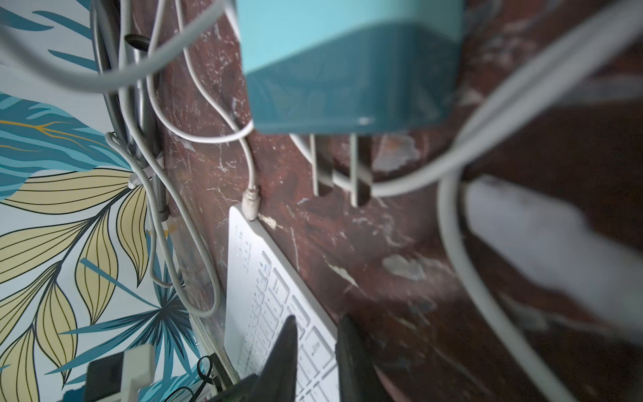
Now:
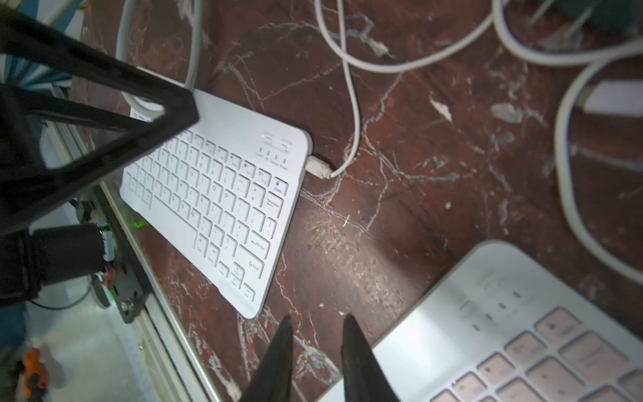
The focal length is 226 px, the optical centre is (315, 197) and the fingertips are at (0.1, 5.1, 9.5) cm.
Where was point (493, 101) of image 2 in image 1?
[378, 253]
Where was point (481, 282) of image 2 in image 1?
out of view
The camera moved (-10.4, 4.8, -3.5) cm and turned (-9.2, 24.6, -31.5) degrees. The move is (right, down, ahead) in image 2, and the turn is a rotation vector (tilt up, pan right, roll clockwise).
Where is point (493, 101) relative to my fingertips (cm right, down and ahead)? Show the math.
Match in image 1: (378, 253)
Lens distortion: small
Without the rotation = (378, 253) rotated by (9.2, -24.6, 31.5) degrees = (256, 215)
Shift in x = 256 - 493 = -237 px
Pixels from centre = 256 - 315 = -59 px
Depth = (focal length · move right - pixels from centre · move ahead) / shift = (226 · (-10.4) - (-59) · (-3.5)) / (-237) = (-2350.4 - 206.5) / (-237) = -2556.9 / (-237) = 10.8 cm
Right of the camera ≈ 8.5 cm
Down from the camera ≈ -4.3 cm
From the fingertips = (right, down, depth) - fingertips = (8.5, -4.3, 10.8) - (0.1, 5.1, 9.5) = (8.4, -9.4, 1.3) cm
Between the fingers? no
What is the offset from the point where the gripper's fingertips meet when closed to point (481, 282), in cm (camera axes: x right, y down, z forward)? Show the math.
Match in image 1: out of view, so can't triangulate
Estimated depth ≈ 11.0 cm
Right of the camera ≈ 8.1 cm
Down from the camera ≈ 3.9 cm
From the fingertips = (right, down, depth) - fingertips = (8.1, 3.9, 11.0) - (0.1, 5.1, 9.5) = (8.0, -1.2, 1.5) cm
Between the fingers? no
